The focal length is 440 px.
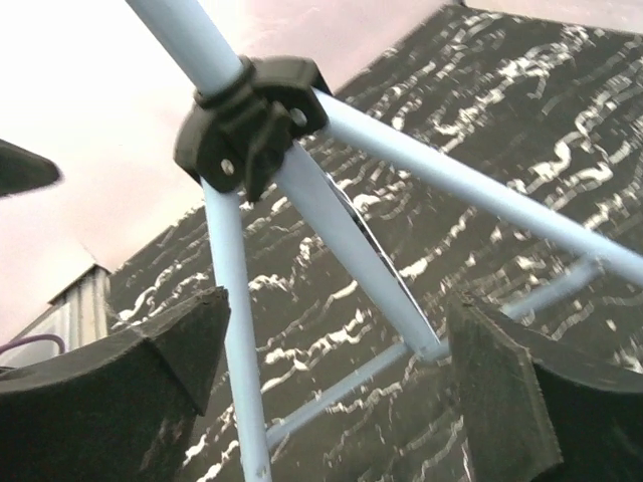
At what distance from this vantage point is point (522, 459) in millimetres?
78

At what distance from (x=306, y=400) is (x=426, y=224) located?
0.668 feet

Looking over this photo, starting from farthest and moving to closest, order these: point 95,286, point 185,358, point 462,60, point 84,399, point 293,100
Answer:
1. point 95,286
2. point 462,60
3. point 293,100
4. point 185,358
5. point 84,399

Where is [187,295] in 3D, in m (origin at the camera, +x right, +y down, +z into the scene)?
(-0.169, 0.070, 0.568)

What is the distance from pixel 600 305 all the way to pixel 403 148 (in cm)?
23.3

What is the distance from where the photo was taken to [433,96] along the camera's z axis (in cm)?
56.2

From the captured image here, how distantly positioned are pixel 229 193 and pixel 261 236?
15.63 inches

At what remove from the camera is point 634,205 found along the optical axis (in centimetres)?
33.4

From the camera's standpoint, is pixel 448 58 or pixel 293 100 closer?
pixel 293 100

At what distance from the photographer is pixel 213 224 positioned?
17.5cm

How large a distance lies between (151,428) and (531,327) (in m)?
0.300

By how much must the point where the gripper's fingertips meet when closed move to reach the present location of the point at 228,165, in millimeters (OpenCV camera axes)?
(-38, -47, 13)

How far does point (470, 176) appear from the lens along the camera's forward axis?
0.585ft

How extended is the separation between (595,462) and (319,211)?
0.160m

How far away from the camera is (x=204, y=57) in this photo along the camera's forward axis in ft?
0.501

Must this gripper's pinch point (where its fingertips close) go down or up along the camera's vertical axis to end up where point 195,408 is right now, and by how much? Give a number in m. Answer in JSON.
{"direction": "down", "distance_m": 0.026}

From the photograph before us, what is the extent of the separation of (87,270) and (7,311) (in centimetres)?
12.8

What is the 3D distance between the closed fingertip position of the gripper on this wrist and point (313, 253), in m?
0.345

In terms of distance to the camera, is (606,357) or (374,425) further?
(374,425)

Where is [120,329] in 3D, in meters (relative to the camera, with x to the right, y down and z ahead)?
(-0.265, 0.118, 0.595)

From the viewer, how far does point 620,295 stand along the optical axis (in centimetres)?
29.9

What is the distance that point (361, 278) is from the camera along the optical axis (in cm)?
23.7

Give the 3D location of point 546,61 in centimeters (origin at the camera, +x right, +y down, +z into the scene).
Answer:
(26.6, -21.3, 49.5)

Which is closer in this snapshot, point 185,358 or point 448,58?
point 185,358

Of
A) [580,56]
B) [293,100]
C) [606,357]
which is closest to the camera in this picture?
[293,100]

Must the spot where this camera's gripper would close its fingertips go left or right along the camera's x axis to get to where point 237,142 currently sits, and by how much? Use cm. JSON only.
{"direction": "left", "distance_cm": 3.4}

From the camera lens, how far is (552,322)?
313 millimetres
